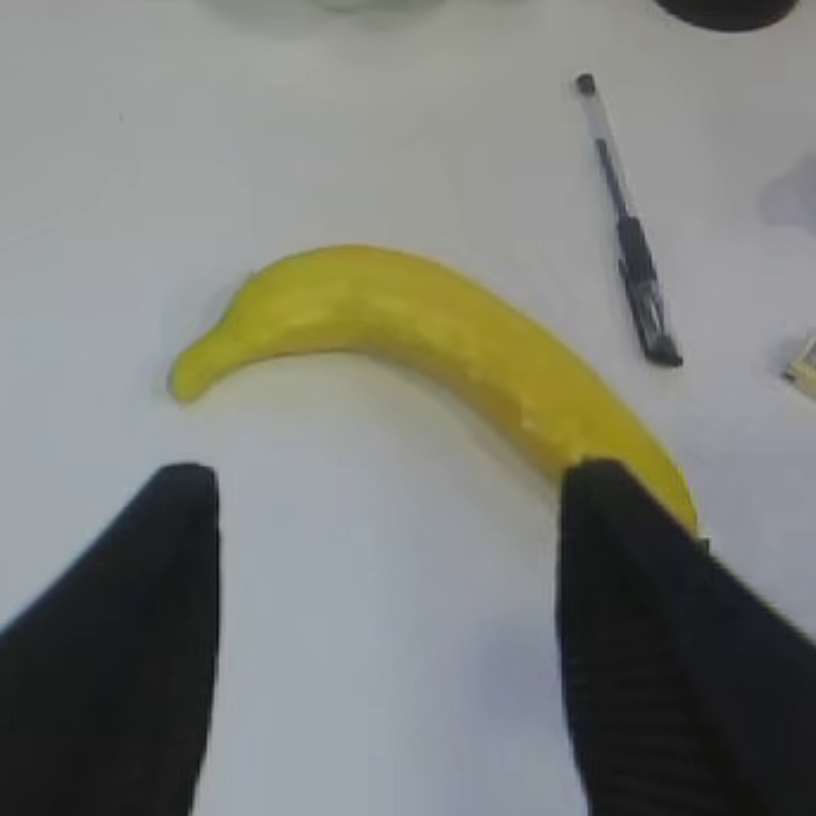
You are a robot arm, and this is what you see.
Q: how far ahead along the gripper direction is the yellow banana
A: 11 inches.
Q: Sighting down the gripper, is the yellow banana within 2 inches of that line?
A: No.
